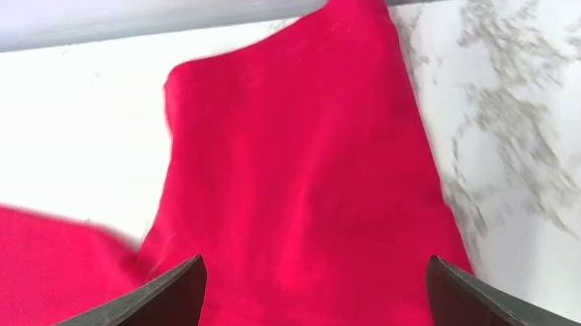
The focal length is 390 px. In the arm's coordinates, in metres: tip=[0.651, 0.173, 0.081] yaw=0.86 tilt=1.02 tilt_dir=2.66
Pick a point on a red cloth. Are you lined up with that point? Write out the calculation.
Red cloth: pixel (303, 184)
Spot straight below the gripper: (351, 266)
Error right in the image ≈ -0.024 m
Error up in the image ≈ 0.044 m
Image right, in the arm's axes = (cos(yaw), sin(yaw)) = (cos(0.86), sin(0.86)) = (0.652, 0.758)
Image up, in the arm's axes = (-sin(yaw), cos(yaw)) = (-0.758, 0.652)
Move = error right × image right + error up × image up = -0.024 × (0.652, 0.758) + 0.044 × (-0.758, 0.652) = (-0.049, 0.010) m
Target = tip + move = (0.651, 0.173) + (-0.049, 0.010) = (0.602, 0.183) m
Distance to move = √((-0.049)² + 0.010²) = 0.050 m
Lined up (within 0.02 m)? 0.050 ≥ 0.02, so no
